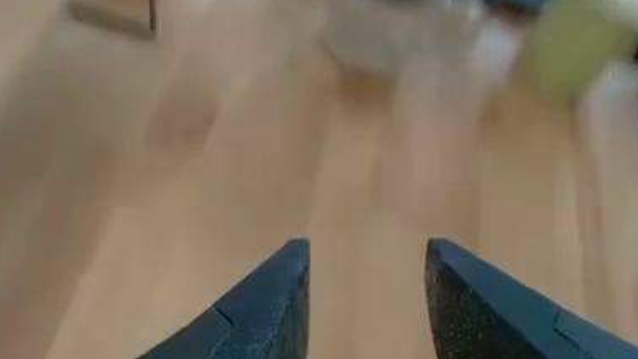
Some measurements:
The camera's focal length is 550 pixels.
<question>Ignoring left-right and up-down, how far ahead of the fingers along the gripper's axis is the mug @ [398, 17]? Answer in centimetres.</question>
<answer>37.0cm</answer>
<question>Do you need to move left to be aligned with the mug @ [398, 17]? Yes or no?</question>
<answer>no</answer>
